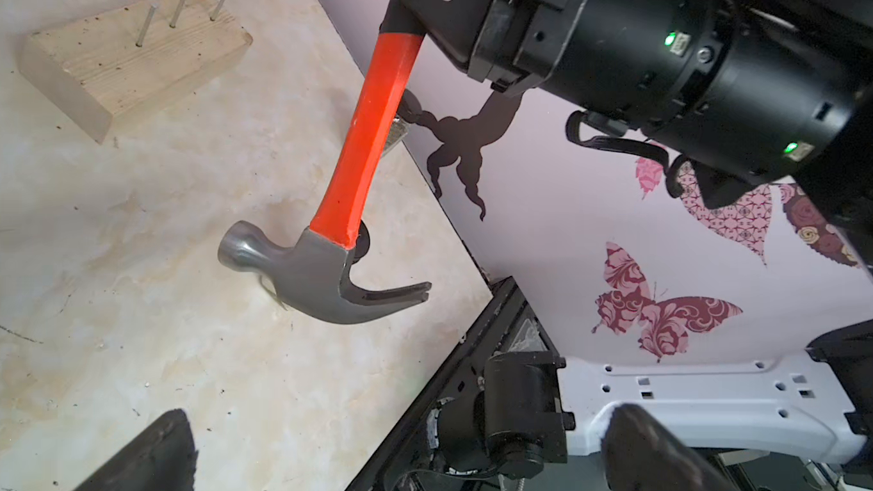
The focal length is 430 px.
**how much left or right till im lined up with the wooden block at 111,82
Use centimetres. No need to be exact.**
23 cm left.

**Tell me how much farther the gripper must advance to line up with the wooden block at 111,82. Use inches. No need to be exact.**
11 in.

